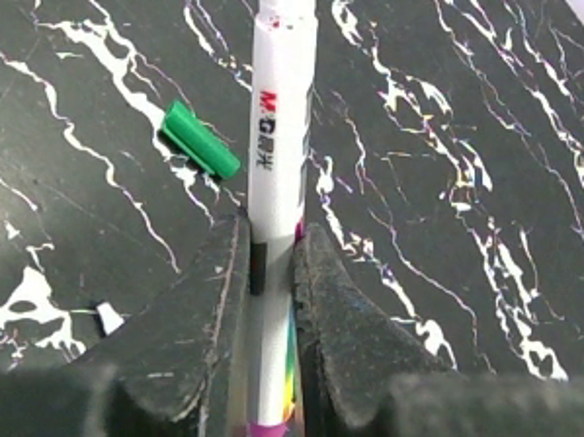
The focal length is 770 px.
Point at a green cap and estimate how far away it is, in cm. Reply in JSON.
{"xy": [184, 129], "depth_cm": 33.9}
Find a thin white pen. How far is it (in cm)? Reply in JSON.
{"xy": [284, 38], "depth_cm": 11.8}
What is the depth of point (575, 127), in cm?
55.4
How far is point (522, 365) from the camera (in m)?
0.431
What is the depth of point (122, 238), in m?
0.313
